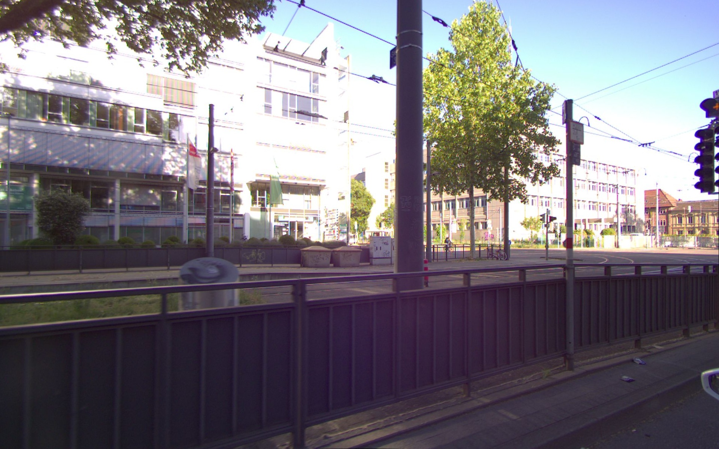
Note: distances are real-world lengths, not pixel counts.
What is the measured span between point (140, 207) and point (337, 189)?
24057 mm

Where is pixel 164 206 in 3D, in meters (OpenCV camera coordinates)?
(-19.49, -1.98, 36.43)

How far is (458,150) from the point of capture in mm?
20618

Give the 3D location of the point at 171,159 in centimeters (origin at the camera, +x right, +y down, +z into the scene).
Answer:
(-1799, -608, 3473)

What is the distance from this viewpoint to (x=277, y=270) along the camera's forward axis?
12384 millimetres

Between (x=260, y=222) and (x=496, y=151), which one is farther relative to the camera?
(x=260, y=222)

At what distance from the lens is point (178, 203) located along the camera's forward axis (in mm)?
36849

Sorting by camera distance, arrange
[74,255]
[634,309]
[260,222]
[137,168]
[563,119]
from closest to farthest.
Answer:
[563,119], [634,309], [74,255], [137,168], [260,222]

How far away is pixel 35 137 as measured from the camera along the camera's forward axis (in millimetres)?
29701

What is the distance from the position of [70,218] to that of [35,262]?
47.3ft

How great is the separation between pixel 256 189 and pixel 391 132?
128 ft

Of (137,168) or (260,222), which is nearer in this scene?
(137,168)

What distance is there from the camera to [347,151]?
163 ft

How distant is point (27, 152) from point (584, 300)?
129 ft

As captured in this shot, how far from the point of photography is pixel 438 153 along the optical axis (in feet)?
70.7

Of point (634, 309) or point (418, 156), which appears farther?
point (634, 309)

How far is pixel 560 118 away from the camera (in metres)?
3.56

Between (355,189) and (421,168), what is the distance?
53.3m

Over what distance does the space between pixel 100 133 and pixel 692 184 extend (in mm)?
38815

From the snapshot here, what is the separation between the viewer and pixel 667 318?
4.96 m

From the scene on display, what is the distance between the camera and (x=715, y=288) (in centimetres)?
584

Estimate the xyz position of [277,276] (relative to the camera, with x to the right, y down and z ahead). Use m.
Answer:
(-2.85, 1.60, 12.39)

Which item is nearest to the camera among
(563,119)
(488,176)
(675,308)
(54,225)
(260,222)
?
(563,119)
